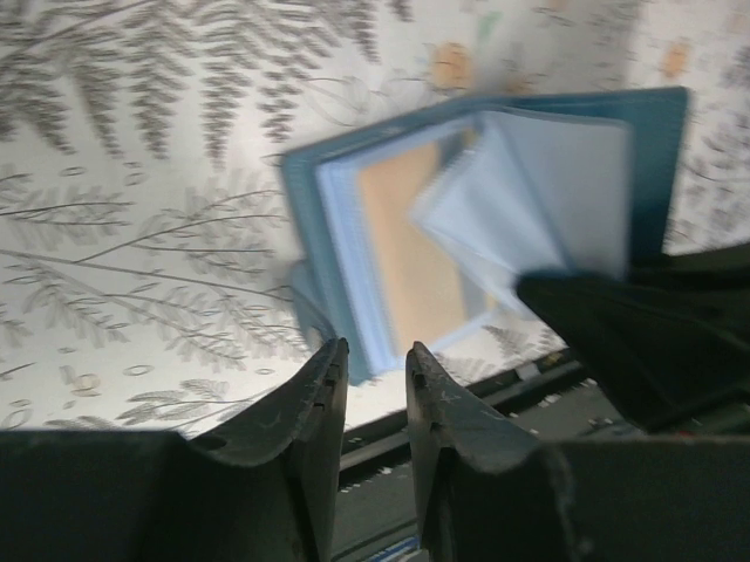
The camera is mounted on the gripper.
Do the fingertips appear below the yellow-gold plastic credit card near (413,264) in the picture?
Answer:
Yes.
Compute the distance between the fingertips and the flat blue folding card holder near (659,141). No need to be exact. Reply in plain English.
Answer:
I estimate 125 mm.
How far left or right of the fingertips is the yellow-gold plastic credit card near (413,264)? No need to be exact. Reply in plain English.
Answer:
15 mm to the right, more or less.
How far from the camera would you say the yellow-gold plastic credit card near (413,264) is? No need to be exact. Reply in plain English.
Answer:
Looks like 218 mm.
